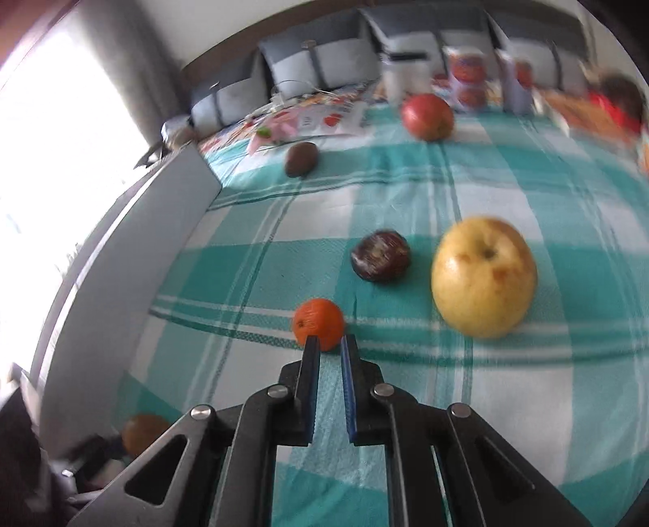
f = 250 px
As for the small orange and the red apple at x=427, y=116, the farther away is the red apple.
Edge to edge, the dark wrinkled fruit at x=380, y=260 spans 4.0 cm.
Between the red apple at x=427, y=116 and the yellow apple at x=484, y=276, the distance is 23.5 cm.
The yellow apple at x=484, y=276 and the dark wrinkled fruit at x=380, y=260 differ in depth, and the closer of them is the yellow apple.
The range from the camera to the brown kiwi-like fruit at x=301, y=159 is 28.4 cm.
